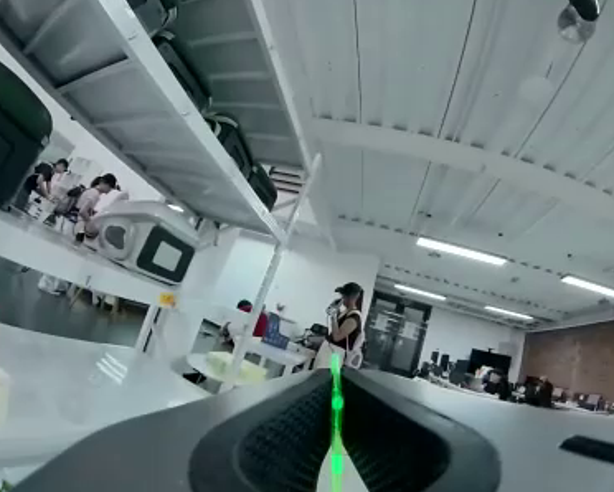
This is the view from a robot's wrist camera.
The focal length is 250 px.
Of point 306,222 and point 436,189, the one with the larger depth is point 306,222.
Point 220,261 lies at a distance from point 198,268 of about 0.5 ft.
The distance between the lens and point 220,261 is 5.0 ft.
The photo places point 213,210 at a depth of 4.1 ft.
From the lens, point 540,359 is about 13.6 ft away.
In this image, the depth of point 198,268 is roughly 4.6 ft.
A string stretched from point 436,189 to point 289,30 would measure 7.3 ft.
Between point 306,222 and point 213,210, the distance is 10.7 ft.
